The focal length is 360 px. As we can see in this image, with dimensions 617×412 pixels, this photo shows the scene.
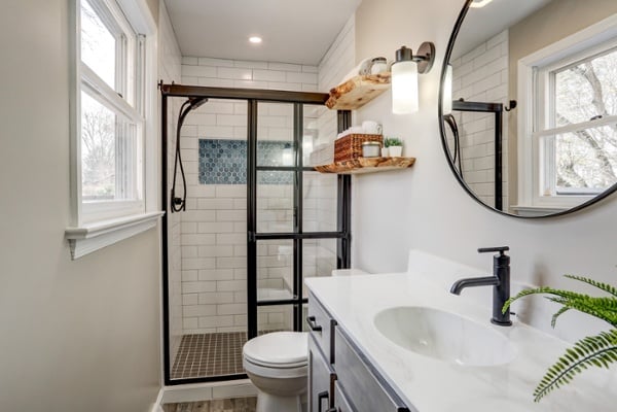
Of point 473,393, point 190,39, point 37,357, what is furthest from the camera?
point 190,39

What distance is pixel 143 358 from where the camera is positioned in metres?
1.83

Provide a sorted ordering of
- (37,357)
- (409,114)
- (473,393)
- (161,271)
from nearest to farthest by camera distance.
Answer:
(473,393), (37,357), (409,114), (161,271)

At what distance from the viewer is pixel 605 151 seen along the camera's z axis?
824 millimetres

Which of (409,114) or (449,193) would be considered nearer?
(449,193)

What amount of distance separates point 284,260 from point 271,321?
1.45ft

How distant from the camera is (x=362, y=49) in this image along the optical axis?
2.33 metres

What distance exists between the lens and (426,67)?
1535 millimetres

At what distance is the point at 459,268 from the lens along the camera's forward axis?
1.33 m

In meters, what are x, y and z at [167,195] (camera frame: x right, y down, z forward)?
(-0.94, -0.07, 2.37)

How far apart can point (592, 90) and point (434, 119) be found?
2.22 ft

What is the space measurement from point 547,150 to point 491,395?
662mm

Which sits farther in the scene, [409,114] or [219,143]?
[219,143]

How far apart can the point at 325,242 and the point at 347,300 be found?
1.32 metres

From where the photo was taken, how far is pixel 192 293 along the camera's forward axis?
325 cm

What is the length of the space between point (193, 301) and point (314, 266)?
4.40ft

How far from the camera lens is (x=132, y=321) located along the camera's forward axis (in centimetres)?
161

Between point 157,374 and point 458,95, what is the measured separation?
2228 millimetres

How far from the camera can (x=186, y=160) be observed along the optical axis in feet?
10.4

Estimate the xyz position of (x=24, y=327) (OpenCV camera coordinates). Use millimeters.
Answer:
(-601, 256, 756)

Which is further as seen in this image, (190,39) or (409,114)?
(190,39)

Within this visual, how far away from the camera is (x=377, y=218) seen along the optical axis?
209cm

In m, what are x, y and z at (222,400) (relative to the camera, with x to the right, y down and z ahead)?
(-0.57, 1.29, 2.38)
